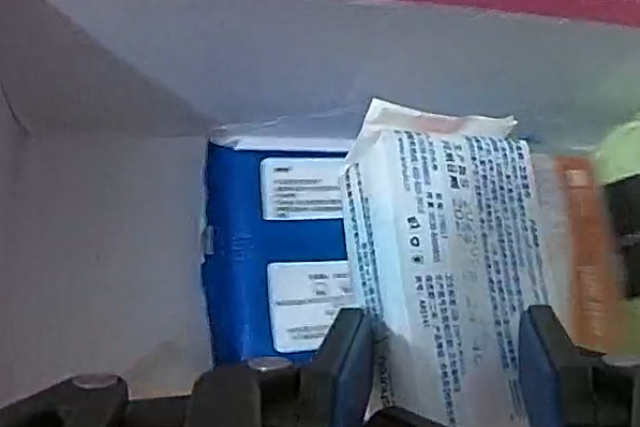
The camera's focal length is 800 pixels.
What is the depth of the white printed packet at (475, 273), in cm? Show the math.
True span ≈ 4.1 cm
Edges: (355, 290), (548, 264)
Apparent span = √((548 - 355)² + (290 - 264)²) = 195 px
Depth = focal length · true span / apparent span = 800 · 4.1 / 195 = 16.8 cm
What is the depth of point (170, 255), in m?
0.257
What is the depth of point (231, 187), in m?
0.262
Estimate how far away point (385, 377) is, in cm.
15.6
